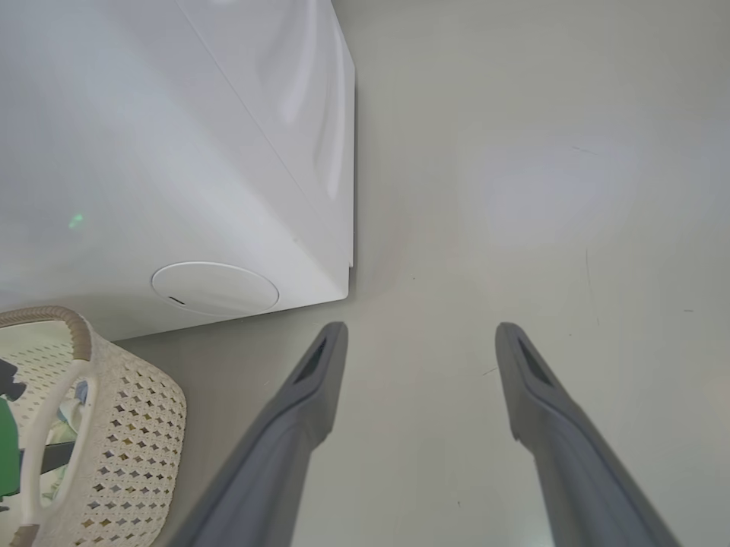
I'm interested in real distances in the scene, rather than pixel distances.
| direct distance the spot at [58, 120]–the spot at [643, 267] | 41.5 centimeters |
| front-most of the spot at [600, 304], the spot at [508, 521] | the spot at [508, 521] |
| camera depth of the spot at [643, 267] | 29.8 centimeters |
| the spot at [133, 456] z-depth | 32.1 centimeters |
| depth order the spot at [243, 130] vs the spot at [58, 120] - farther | the spot at [243, 130] |
